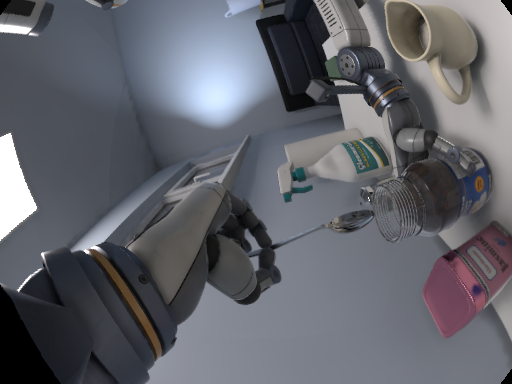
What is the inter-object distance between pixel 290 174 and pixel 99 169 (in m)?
1.71

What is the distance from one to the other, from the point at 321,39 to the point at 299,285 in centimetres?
173.9

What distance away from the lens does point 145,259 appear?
6.5 cm

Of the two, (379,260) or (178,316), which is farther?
(379,260)

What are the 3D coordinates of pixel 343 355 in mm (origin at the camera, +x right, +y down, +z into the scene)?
(108, 201, 150)

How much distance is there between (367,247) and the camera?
29.1 cm

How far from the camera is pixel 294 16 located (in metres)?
1.14

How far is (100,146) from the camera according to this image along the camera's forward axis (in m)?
1.29

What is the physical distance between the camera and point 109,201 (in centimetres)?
131.7

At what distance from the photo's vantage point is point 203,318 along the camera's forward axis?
0.26 metres

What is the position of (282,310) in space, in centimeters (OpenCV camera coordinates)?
(4.0, 18.1, 24.5)

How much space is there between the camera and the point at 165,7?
1.27 metres

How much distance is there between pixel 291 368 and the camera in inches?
6.19

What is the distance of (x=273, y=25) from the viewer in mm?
1329

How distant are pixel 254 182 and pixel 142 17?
8.654 feet

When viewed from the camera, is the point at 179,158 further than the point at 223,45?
Yes

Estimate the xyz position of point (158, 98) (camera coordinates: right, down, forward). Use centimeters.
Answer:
(-114.9, -110.2, 181.1)

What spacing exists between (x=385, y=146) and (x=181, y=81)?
210.9 cm

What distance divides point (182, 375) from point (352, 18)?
22.45 inches

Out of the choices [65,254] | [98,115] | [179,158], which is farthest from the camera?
[179,158]

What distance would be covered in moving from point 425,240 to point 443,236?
0.04m

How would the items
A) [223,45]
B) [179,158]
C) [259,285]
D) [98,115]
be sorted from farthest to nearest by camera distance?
1. [179,158]
2. [223,45]
3. [98,115]
4. [259,285]

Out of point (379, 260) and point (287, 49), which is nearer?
point (379, 260)
